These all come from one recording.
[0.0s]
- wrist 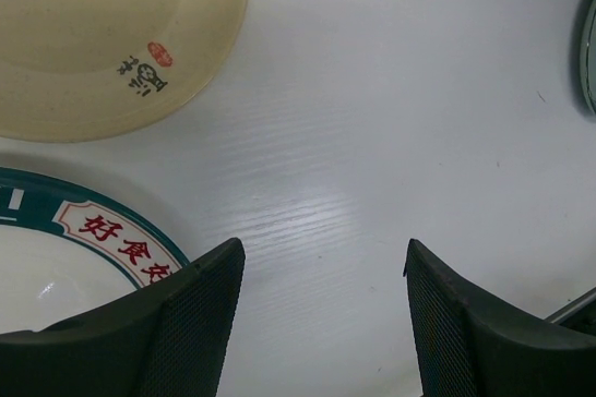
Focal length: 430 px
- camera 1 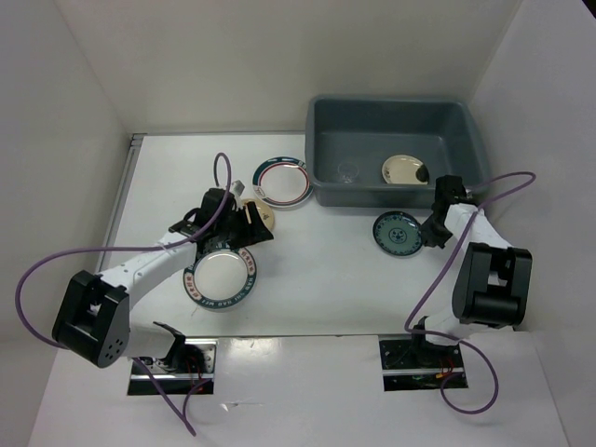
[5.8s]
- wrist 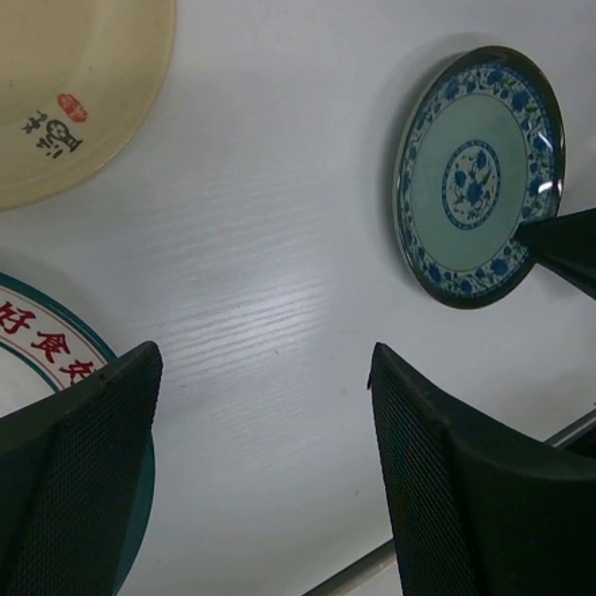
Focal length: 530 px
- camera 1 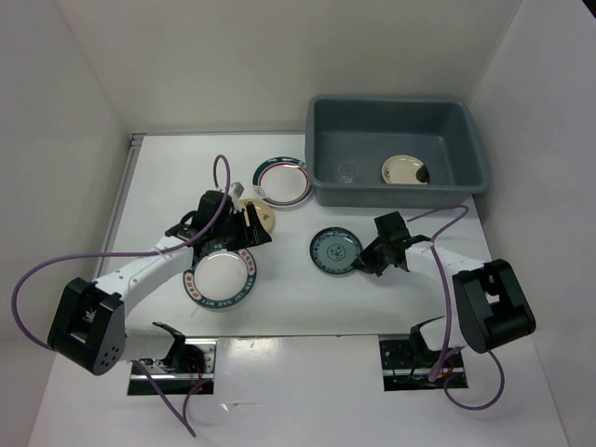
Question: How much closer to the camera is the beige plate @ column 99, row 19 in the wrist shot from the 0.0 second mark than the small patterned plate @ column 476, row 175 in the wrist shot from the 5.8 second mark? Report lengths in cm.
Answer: 15 centimetres

